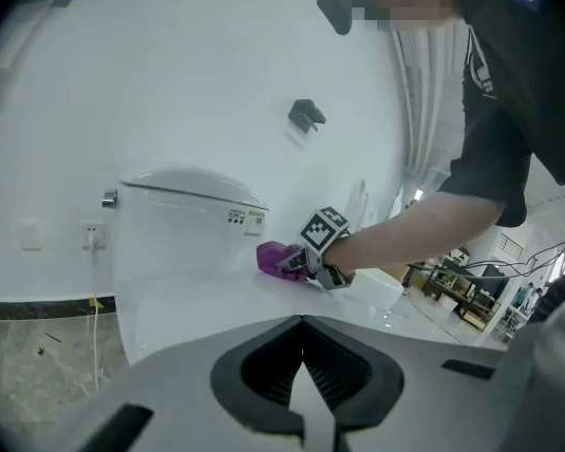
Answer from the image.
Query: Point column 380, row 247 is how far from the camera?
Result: about 0.235 m
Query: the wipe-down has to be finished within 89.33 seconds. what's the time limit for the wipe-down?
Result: 89.33 seconds
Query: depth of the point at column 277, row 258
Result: about 0.399 m
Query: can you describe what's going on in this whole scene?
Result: a white toilet stands against a plain white wall, with an outlet and a plugged-in cord to its left. someone in a dark short-sleeved top is reaching in from the right with a marker-tagged gripper and a soft purple item against the toilet. a cluttered workspace is visible in the background on the right.
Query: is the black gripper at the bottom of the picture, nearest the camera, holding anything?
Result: no, it doesn't look like it's holding anything.
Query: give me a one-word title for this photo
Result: bathroom
